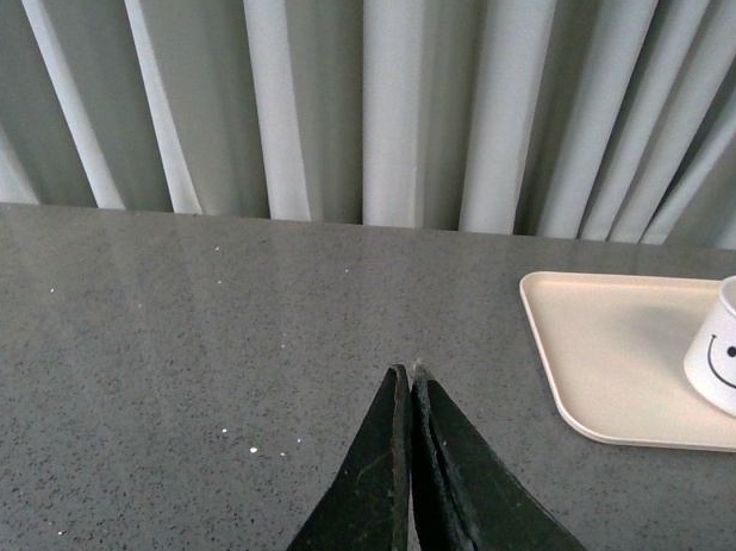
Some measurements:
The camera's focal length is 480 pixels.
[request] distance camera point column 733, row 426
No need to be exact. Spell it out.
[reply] Thirty-seven centimetres
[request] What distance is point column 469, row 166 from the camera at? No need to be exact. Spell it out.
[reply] Sixty-one centimetres
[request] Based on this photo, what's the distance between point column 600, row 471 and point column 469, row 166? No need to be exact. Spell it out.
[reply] Thirty-nine centimetres
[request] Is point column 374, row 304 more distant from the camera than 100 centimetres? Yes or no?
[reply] No
